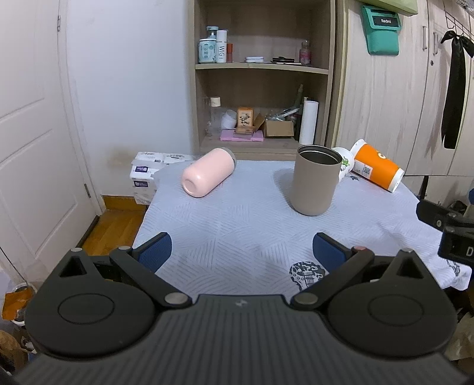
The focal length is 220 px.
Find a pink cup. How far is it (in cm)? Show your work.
Position in the image: (211, 169)
Edge pixels: (184, 190), (233, 153)
Apparent size = sqrt((233 - 184)^2 + (190 - 153)^2) = 61 px
True size: about 12.1 cm
Depth = focal length * true size / apparent size = 220 * 12.1 / 61 = 43.6 cm
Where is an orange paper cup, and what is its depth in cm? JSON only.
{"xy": [371, 165], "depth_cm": 44.2}
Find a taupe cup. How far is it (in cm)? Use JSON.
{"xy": [305, 198], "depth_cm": 35.0}
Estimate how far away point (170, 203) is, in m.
0.390
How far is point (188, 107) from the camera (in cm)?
108.0
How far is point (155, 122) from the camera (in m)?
1.127
